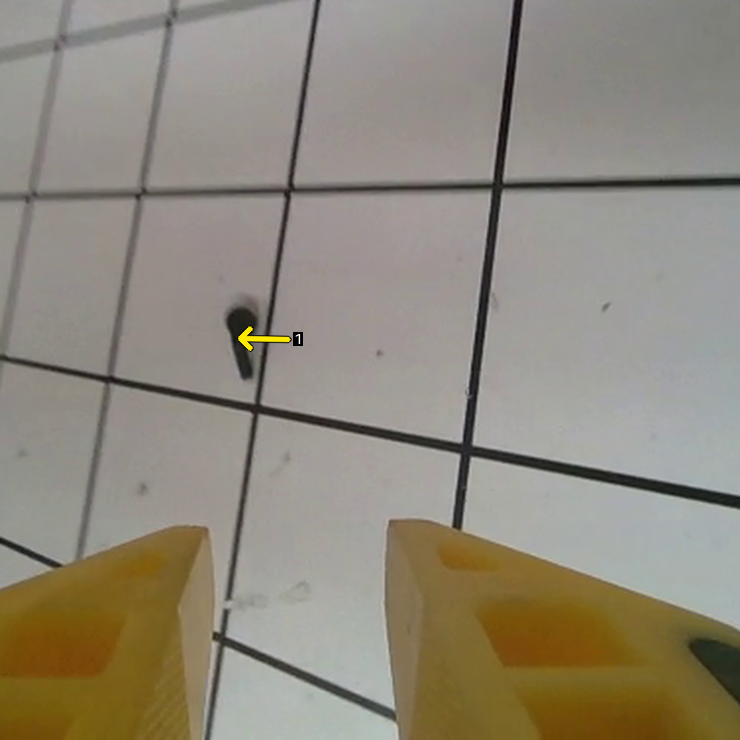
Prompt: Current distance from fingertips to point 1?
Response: The distance separating point 1 from the fingertips is 25.7cm.

